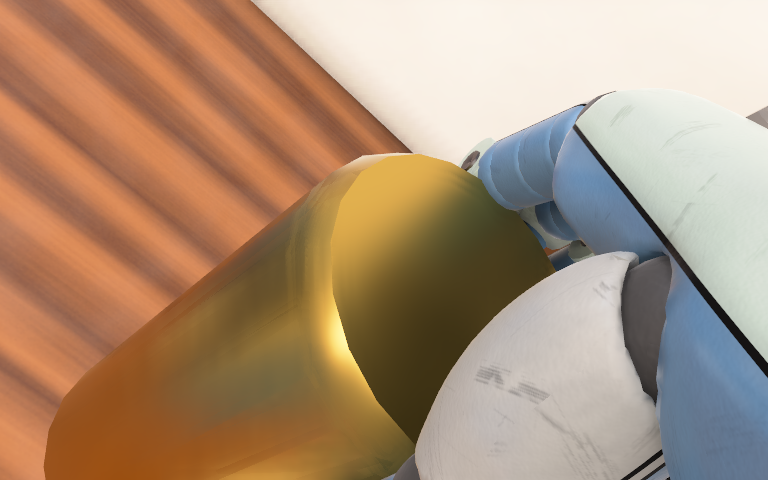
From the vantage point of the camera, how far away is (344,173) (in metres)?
0.12

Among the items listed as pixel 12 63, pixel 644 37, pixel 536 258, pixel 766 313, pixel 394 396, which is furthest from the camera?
pixel 644 37

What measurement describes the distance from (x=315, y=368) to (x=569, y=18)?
1.503ft

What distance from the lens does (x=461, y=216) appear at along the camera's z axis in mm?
135

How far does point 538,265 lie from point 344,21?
467mm

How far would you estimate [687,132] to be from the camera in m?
0.09

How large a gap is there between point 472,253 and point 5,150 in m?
0.37

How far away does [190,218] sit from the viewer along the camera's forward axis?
0.48 m

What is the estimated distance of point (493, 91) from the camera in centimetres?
56.9

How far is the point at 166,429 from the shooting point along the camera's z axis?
0.14 m

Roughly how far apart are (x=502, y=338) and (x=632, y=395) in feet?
0.05

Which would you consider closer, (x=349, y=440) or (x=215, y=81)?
(x=349, y=440)

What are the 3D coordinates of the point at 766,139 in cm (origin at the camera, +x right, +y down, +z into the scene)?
(4.5, -1.2, 8.6)

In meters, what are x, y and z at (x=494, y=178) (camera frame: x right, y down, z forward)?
(0.021, -0.012, 0.141)

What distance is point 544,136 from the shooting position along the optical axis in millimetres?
126

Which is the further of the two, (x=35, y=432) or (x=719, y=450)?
(x=35, y=432)

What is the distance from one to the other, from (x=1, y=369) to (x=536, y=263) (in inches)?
12.96

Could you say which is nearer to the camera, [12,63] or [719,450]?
[719,450]

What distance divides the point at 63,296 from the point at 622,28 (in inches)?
15.59

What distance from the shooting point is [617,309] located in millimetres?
75

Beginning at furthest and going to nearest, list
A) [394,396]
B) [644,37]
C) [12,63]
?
[644,37]
[12,63]
[394,396]

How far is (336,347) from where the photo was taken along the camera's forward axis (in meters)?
0.10

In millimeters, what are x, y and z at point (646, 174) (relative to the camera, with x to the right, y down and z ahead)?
(32, -8, 88)
